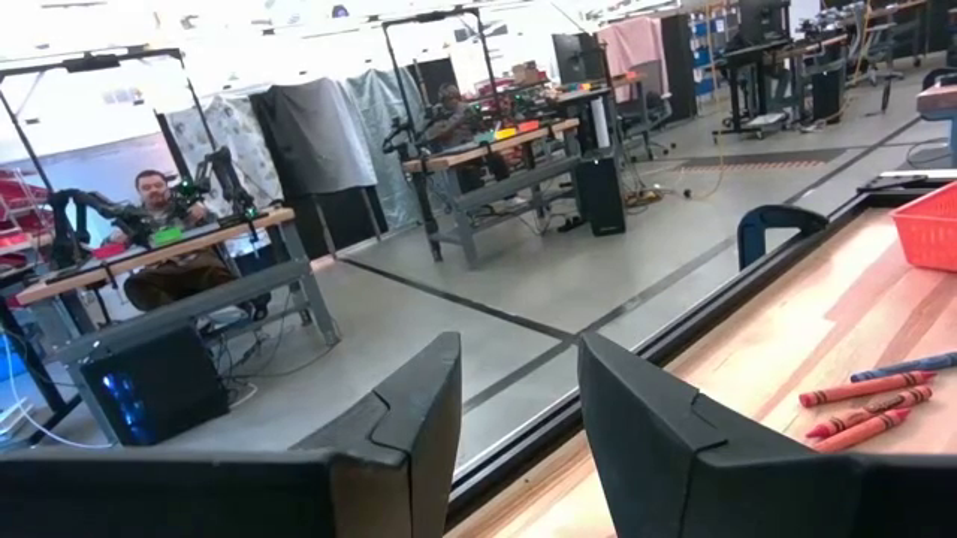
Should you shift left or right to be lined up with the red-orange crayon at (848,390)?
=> Right!
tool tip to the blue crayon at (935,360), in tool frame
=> 31.4 cm to the right, 12.1 cm down and 20.6 cm forward to get there.
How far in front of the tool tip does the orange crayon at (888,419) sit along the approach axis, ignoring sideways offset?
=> I'd say 15.8 cm.
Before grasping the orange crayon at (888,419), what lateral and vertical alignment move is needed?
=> 24.7 cm to the right and 13.5 cm down should do it.
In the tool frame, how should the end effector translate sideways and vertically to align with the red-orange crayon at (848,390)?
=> To line the gripper up with the red-orange crayon at (848,390) in its own frame, it should move 24.7 cm to the right and 13.8 cm down.
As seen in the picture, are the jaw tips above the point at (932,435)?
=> Yes.
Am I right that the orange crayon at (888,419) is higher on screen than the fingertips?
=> No.
